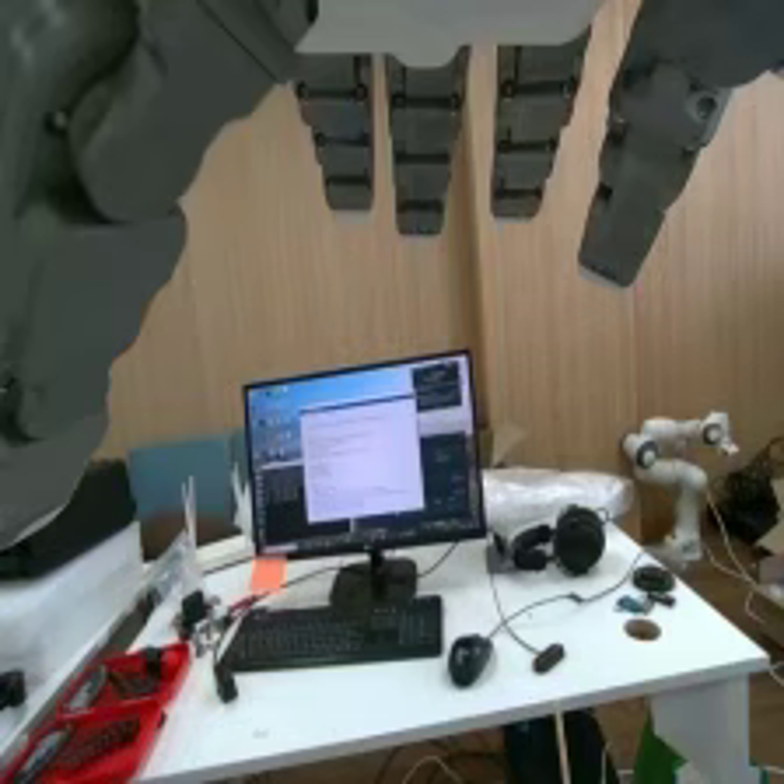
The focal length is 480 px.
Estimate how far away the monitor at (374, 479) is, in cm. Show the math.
Real span ≈ 50.6 cm
Edges: (255, 491), (478, 469)
Span in pixels = √((478 - 255)² + (491 - 469)²) = 224 px
Depth = focal length × real span / span in pixels = 480 × 50.6 / 224 = 108.4 cm
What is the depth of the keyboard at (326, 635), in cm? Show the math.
Real span ≈ 41.8 cm
Edges: (231, 643), (440, 626)
Span in pixels = √((440 - 231)² + (643 - 626)²) = 210 px
Depth = focal length × real span / span in pixels = 480 × 41.8 / 210 = 95.5 cm
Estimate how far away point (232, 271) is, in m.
2.617
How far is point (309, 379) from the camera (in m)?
1.095
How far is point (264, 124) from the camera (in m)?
2.557
